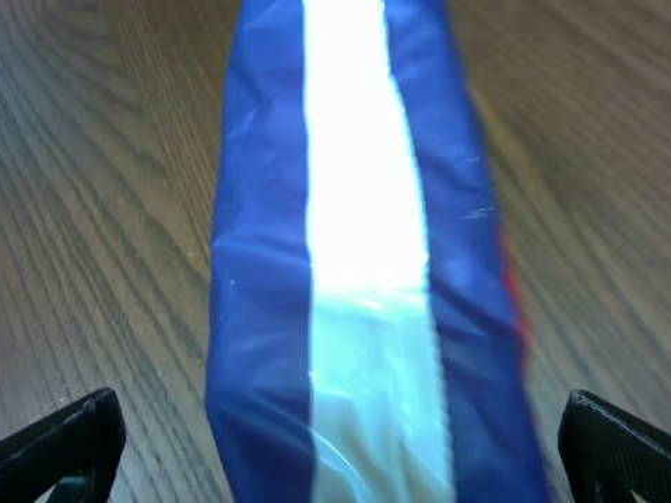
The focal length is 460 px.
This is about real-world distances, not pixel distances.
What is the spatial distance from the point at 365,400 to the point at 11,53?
33.6 centimetres

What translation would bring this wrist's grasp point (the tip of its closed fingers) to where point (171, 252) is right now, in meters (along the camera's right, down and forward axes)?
(-0.081, -0.034, 0.128)

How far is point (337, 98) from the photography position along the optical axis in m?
0.094

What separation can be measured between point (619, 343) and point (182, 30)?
0.289 metres

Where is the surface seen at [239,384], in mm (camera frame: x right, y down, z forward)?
(-16, 22, 76)

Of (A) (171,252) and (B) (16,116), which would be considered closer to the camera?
(A) (171,252)

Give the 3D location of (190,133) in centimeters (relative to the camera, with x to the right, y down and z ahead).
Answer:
(-7.9, -6.5, 24.8)

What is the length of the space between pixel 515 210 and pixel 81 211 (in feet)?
0.717

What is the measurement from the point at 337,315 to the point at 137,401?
158mm

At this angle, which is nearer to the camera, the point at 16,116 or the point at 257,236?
the point at 257,236

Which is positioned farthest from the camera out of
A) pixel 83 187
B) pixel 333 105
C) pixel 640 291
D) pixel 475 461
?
pixel 83 187

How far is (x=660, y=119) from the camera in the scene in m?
0.221

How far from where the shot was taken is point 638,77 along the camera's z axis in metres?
0.231

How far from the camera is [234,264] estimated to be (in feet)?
0.281

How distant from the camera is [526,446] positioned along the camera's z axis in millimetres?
73

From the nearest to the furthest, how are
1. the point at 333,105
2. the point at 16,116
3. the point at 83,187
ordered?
the point at 333,105 → the point at 83,187 → the point at 16,116

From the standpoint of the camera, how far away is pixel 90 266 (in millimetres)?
224

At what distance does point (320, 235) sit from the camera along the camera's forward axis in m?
0.083

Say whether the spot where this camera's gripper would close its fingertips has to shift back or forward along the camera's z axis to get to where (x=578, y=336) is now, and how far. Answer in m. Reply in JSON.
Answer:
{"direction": "forward", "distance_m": 0.093}

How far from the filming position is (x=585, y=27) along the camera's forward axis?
24.6 centimetres

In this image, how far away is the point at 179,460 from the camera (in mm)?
187

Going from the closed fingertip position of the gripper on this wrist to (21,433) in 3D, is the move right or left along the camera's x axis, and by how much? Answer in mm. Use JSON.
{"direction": "left", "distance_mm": 51}

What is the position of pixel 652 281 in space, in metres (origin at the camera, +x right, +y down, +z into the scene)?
(0.137, 0.013, 0.193)

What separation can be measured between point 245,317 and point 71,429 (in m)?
0.036

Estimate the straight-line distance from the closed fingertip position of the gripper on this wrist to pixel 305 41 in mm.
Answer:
82

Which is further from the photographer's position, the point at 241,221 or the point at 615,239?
the point at 615,239

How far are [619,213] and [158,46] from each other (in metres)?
0.270
